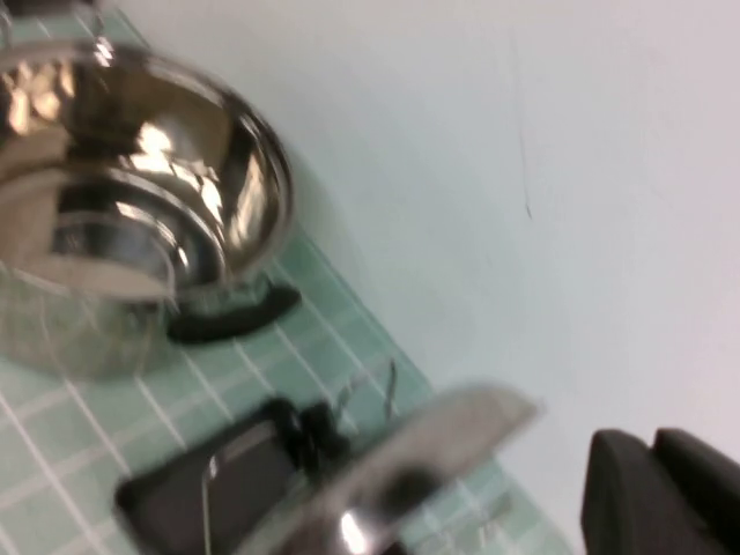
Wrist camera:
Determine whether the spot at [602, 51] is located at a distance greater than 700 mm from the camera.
no
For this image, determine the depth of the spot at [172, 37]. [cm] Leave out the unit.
68.0
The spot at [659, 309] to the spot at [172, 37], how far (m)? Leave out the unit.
0.509
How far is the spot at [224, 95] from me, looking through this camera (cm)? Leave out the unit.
53.7
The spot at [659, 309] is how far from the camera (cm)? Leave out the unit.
43.7
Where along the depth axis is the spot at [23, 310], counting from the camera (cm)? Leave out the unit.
40.9
